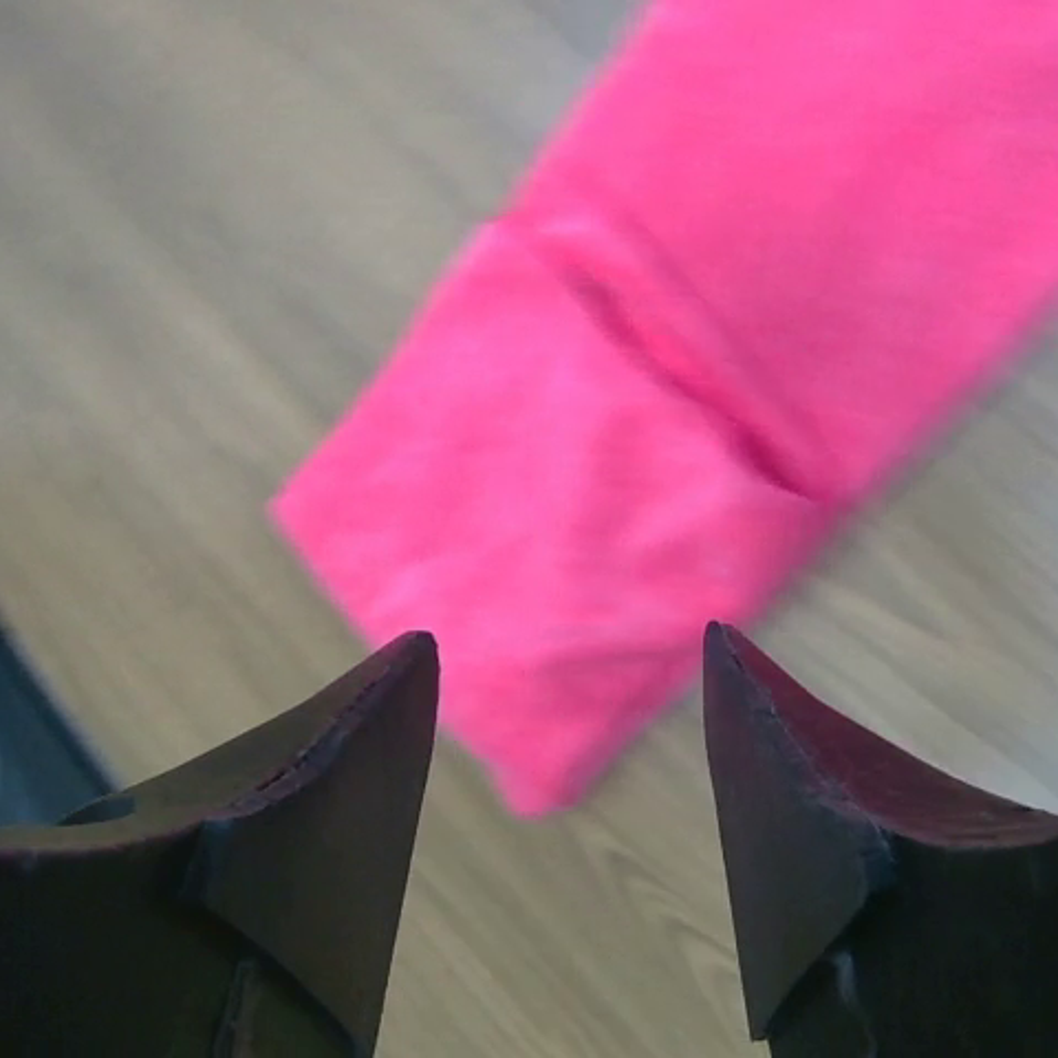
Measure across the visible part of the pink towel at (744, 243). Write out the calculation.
Physical size: about 14.8 cm
Endpoints: (591, 89), (930, 429)
Apparent size = sqrt((930 - 591)^2 + (429 - 89)^2) = 480 px
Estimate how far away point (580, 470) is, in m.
0.284
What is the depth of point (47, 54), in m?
0.382
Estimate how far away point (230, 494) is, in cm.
36.1
